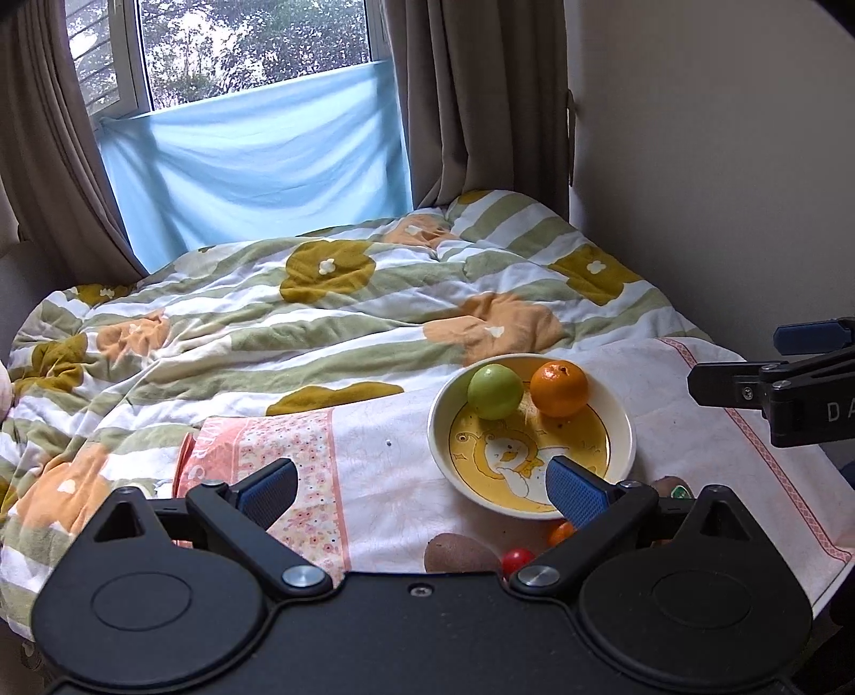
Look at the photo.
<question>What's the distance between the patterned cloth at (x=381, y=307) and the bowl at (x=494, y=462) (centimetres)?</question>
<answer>59.6 centimetres</answer>
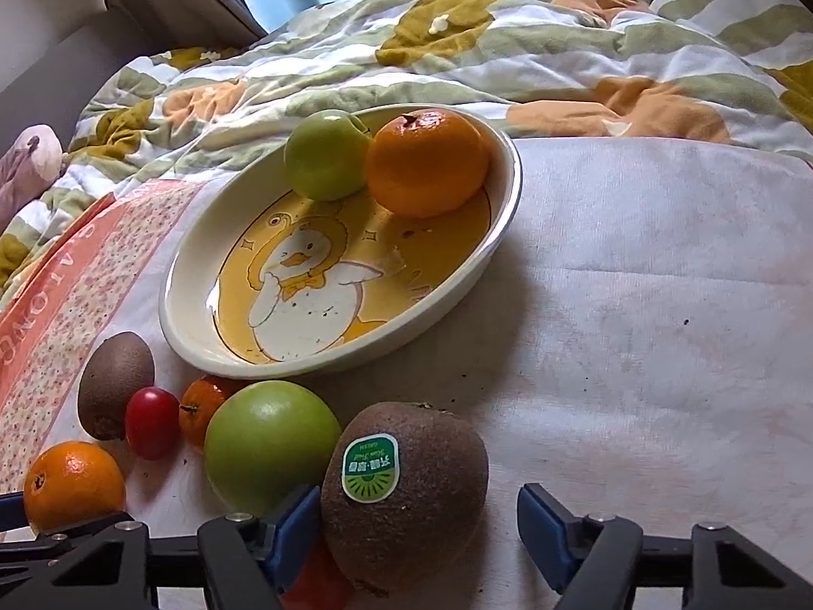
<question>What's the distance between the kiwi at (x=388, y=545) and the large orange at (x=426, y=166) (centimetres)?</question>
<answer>17.4 centimetres</answer>
